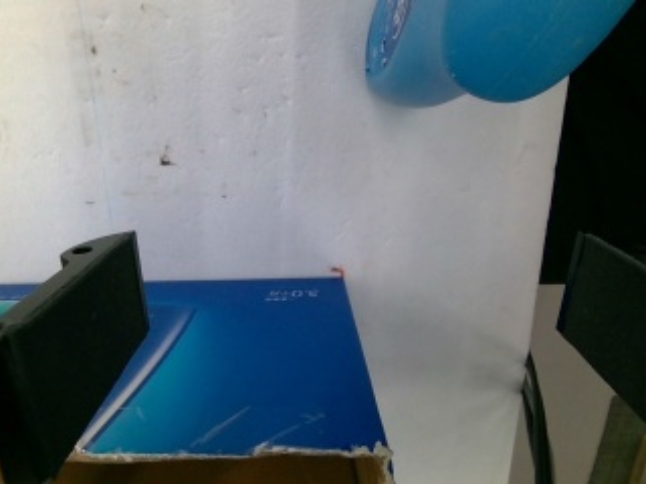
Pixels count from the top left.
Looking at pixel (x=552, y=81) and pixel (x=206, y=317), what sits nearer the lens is pixel (x=552, y=81).
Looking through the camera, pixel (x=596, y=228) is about 14 in away.
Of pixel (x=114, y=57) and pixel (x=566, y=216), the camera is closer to pixel (x=114, y=57).
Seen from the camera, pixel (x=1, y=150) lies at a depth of 11 in.
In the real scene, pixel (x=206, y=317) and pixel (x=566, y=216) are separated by 12 in, point to point.
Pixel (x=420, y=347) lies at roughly 13 in from the camera.
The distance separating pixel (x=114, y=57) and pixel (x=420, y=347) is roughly 11 in.
